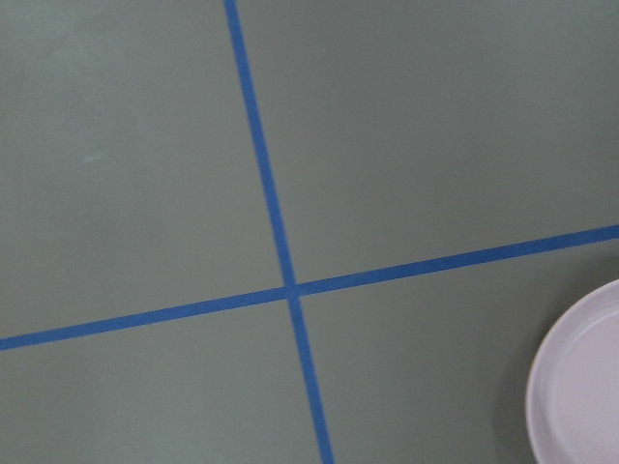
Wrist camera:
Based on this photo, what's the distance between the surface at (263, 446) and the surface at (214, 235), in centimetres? 17.5 centimetres
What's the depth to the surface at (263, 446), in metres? 0.363 metres
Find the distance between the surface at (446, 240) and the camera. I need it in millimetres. 348 millimetres
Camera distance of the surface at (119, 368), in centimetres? 37.5 centimetres
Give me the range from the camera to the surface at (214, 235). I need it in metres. 0.367 metres
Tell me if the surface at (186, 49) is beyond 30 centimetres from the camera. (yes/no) yes
